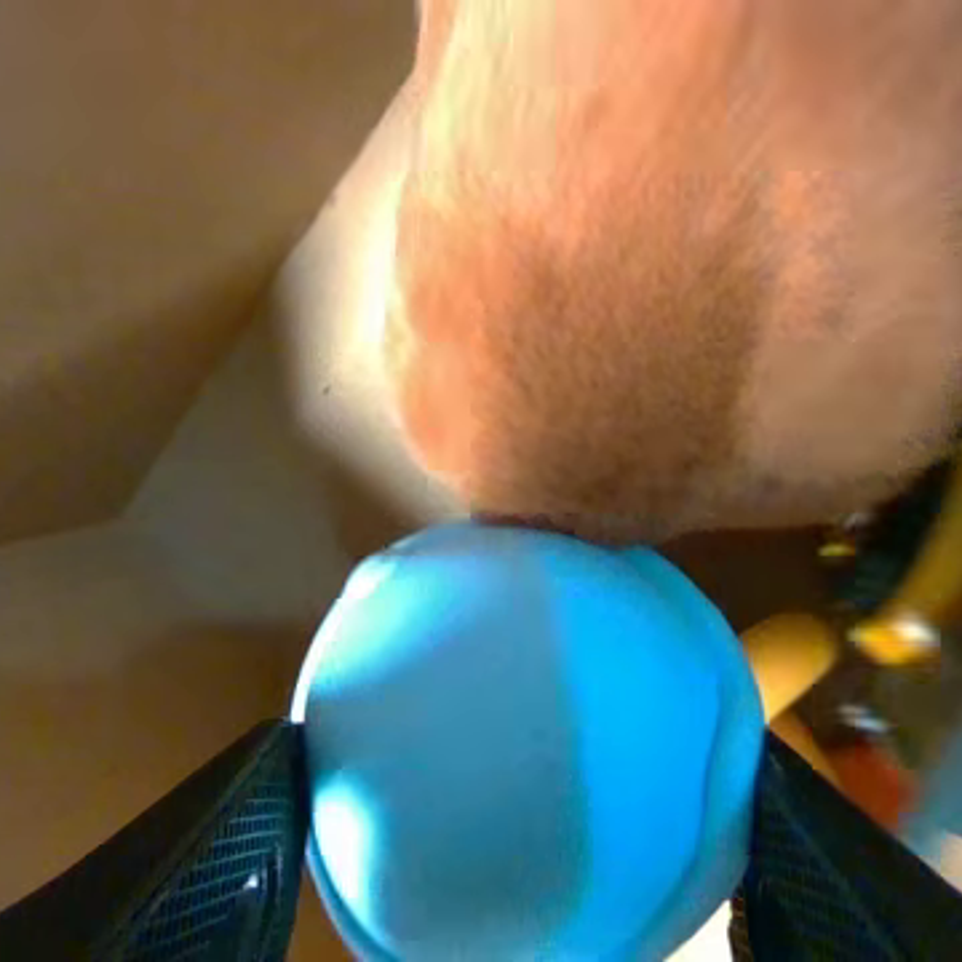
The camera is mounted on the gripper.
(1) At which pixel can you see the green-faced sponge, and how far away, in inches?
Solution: I'd need a view that shows the green-faced sponge, and this one doesn't.
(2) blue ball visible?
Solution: yes
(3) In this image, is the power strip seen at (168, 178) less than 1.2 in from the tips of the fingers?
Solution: I don't see a power strip.
